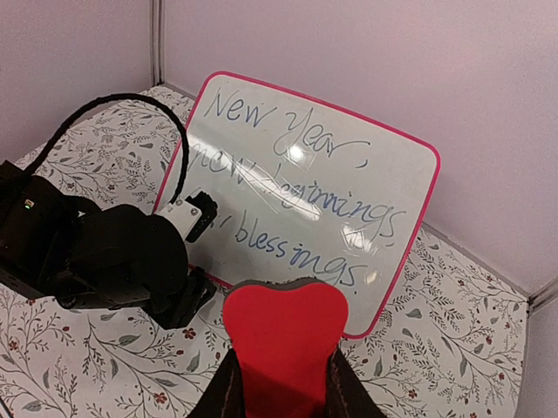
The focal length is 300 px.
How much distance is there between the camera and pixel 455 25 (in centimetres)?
35.1

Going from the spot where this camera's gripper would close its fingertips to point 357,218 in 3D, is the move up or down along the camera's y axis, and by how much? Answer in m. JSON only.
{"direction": "up", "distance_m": 0.039}

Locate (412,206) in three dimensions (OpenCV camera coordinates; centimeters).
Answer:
(16.8, -0.1, 35.2)

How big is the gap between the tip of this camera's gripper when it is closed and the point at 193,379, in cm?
29.5

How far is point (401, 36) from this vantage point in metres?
0.413

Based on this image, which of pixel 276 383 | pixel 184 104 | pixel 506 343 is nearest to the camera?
pixel 276 383

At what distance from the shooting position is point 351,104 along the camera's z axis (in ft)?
1.778

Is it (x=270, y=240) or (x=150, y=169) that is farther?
(x=150, y=169)

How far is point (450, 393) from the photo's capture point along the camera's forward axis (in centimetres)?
34.2

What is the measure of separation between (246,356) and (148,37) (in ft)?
2.905

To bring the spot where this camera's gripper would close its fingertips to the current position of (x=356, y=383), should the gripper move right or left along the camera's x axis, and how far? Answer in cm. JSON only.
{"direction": "right", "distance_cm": 1.9}

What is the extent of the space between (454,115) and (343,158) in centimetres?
25.3

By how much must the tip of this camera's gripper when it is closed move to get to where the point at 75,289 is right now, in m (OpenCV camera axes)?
(-0.159, 0.011, 0.091)

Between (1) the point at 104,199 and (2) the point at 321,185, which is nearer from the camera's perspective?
(2) the point at 321,185

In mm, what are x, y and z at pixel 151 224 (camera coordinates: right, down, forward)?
(-89, 12, 191)

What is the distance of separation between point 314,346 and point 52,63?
0.775 m

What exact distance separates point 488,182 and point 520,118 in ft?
0.455

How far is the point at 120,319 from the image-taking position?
34.4 centimetres

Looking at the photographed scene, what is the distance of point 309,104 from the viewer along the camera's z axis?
14.67 inches

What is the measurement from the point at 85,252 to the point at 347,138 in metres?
0.315

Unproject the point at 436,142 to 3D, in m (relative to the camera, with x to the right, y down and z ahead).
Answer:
(0.286, -0.119, 0.485)

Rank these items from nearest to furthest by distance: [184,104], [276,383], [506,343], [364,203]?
[276,383] → [364,203] → [506,343] → [184,104]

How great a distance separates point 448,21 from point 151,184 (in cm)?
58.5

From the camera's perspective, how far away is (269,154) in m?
0.380

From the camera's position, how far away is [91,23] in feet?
1.698

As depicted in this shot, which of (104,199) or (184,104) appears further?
(184,104)

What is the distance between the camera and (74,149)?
1.756 ft
